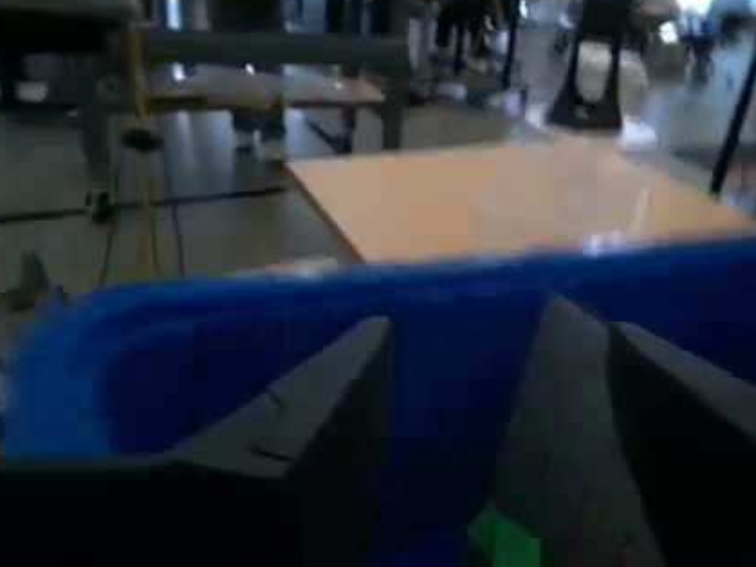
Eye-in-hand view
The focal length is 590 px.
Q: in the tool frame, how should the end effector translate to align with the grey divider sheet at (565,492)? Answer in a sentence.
Jog 5.9 centimeters to the right and 19.4 centimeters down.
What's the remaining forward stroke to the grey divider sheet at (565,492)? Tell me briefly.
Close to 16.6 centimeters.
